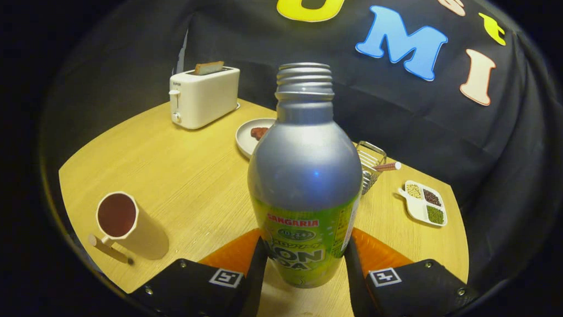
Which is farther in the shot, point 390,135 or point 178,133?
point 390,135

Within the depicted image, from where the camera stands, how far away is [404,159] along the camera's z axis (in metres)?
0.60

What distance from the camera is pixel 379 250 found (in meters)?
0.09

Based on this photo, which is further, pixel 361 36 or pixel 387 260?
pixel 361 36

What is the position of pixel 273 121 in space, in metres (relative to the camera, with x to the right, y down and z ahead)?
(-0.028, -0.131, 0.560)

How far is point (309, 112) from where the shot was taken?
0.08m

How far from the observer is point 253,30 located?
0.62 m

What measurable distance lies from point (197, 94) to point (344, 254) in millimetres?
508

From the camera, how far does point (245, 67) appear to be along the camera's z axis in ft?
2.42

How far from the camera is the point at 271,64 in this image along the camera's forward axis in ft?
2.22

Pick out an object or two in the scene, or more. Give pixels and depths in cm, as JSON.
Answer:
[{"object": "booth wall", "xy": [403, 118], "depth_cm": 53.3}, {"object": "table", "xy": [182, 184], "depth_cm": 33.0}, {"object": "toaster", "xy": [205, 97], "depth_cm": 46.4}, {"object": "bottle", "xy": [304, 172], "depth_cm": 7.3}]

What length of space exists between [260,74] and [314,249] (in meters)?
0.81

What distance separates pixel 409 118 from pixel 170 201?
2.478 feet

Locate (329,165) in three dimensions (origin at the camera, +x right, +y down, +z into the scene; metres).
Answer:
(0.020, 0.003, 0.074)

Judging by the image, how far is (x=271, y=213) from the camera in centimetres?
8.4

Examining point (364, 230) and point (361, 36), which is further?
point (361, 36)

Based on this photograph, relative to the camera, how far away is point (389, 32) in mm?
398

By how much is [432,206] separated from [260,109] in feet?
2.27
